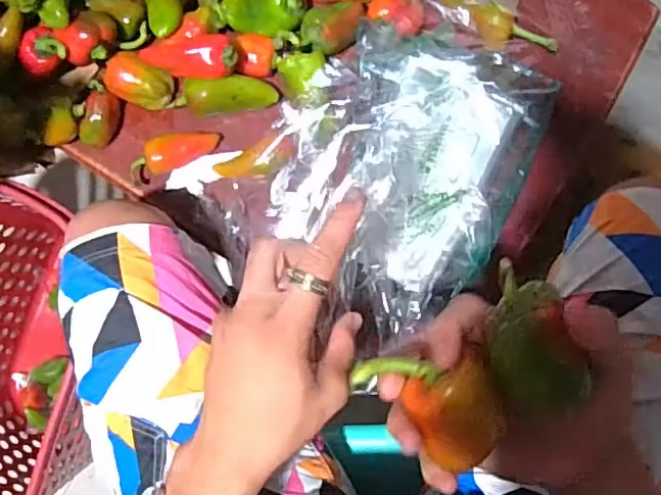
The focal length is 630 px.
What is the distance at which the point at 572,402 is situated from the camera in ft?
1.004

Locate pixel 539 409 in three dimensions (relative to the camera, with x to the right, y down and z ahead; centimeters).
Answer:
(11.0, 8.2, 31.1)

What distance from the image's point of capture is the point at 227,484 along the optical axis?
338 millimetres

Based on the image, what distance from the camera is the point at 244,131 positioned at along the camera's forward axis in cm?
57.3

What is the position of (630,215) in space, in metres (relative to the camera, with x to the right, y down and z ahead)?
(0.212, -0.026, 0.412)

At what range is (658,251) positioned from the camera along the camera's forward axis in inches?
15.91

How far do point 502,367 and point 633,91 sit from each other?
615mm

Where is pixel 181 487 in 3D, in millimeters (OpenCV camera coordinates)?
(-88, 142, 347)

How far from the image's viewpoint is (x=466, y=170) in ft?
1.739

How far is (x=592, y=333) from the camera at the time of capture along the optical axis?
0.284 meters

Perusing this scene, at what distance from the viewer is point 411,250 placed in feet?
1.774

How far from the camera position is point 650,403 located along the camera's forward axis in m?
0.394

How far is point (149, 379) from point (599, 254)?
1.080 ft

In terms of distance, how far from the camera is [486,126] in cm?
53.3
